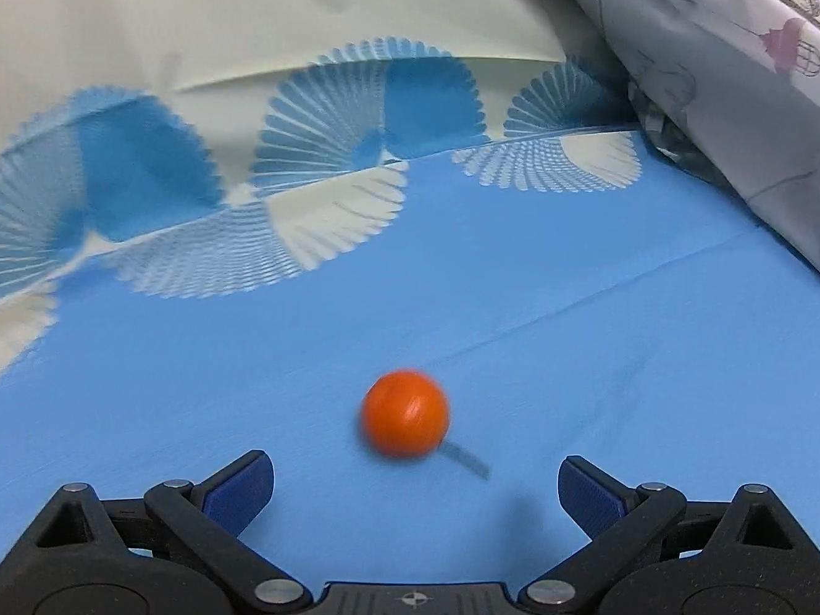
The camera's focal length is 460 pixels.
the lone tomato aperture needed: 3.7 cm.
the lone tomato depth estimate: 17.9 cm.
